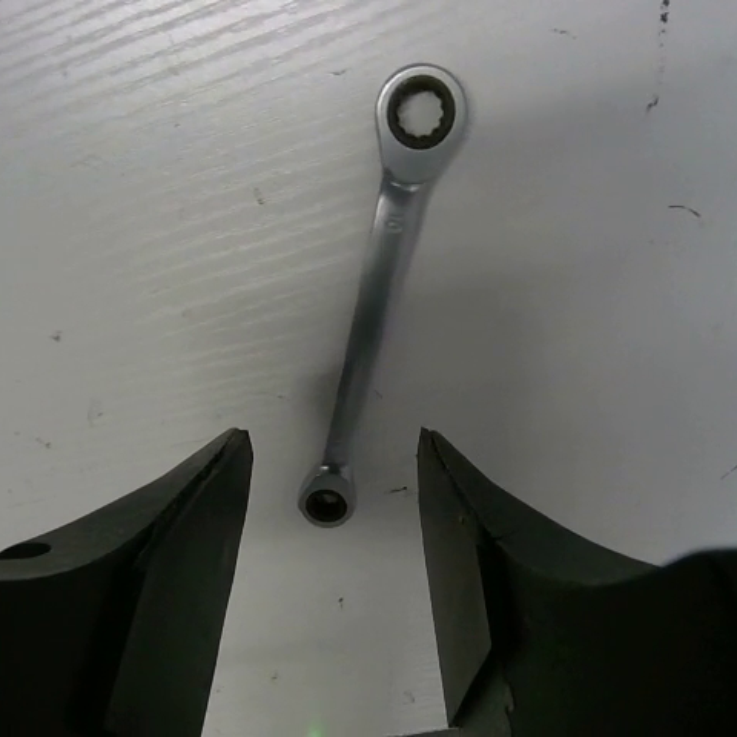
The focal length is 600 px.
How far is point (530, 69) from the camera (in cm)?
14.3
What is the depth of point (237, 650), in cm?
23.7
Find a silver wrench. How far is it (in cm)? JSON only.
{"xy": [416, 157], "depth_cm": 15.0}
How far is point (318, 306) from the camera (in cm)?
17.1
